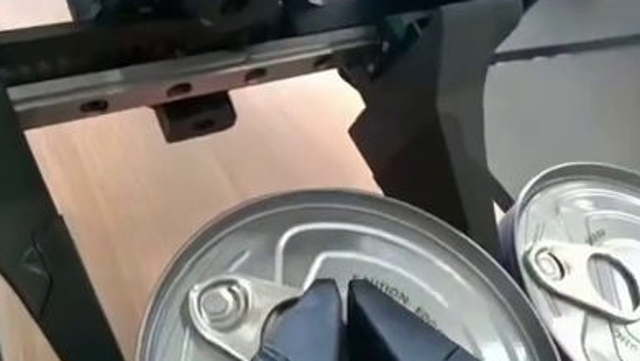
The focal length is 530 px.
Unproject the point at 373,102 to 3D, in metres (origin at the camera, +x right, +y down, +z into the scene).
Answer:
(0.016, -0.023, 0.162)

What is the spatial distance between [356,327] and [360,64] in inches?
3.43

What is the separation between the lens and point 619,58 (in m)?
2.604

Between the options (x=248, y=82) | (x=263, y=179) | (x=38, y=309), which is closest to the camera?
(x=38, y=309)

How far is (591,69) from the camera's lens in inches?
97.34

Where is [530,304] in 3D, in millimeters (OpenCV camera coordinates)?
(48, 28, 122)

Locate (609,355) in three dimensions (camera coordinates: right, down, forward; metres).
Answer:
(0.069, 0.042, 0.126)

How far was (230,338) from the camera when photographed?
103 mm

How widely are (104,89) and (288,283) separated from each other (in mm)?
59

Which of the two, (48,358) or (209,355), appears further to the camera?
(48,358)

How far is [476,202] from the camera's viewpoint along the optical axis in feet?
0.445

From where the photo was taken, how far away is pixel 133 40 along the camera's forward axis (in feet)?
0.380

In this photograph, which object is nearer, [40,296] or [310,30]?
[40,296]

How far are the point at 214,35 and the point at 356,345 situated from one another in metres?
0.077

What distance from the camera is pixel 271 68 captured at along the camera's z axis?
13.9cm

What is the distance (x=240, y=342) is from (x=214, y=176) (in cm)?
11.8

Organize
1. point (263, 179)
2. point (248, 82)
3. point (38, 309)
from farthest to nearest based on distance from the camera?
point (263, 179) → point (248, 82) → point (38, 309)

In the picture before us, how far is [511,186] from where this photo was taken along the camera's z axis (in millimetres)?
1803

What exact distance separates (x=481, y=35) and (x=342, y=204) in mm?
55

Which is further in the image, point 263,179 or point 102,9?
point 263,179

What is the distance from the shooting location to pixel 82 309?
0.098m

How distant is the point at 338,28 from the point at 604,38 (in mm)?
2995

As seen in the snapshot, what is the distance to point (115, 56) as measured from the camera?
116 mm
